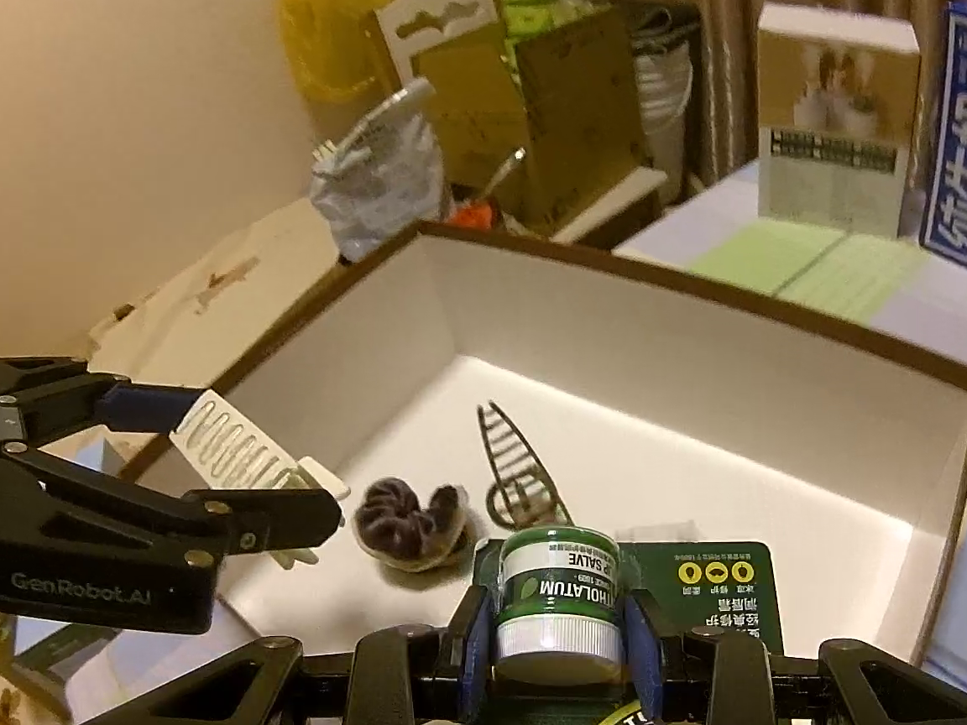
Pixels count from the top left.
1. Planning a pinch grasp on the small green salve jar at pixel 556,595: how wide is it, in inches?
1.0 in, roughly.
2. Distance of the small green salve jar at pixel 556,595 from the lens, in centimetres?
13.0 cm.
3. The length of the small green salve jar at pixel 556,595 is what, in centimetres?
Roughly 3.6 cm at its longest.
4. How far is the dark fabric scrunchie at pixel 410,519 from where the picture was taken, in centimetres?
It's about 32.5 cm away.
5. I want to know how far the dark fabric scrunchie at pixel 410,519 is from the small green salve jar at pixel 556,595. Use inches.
approx 8.3 in
